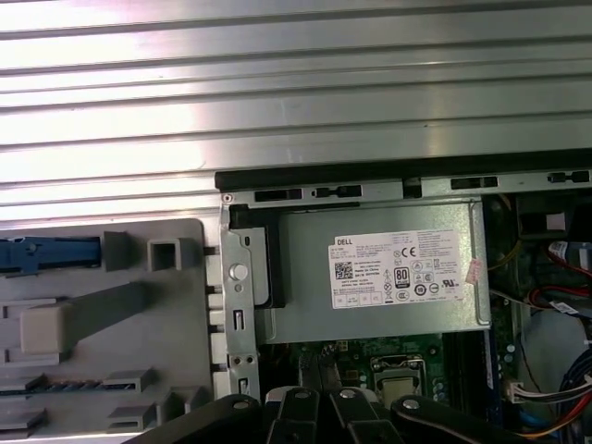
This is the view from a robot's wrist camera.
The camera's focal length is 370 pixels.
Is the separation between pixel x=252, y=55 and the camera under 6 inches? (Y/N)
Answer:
N.
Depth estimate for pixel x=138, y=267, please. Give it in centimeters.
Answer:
Looks like 36.9 centimeters.
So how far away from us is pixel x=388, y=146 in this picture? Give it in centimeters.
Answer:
I'd estimate 37.6 centimeters.
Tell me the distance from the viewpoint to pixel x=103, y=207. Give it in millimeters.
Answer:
Its depth is about 377 millimeters.
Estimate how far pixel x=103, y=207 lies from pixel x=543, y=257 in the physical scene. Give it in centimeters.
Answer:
It comes to 42.1 centimeters.
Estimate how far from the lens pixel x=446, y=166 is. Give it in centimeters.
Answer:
Roughly 20.5 centimeters.
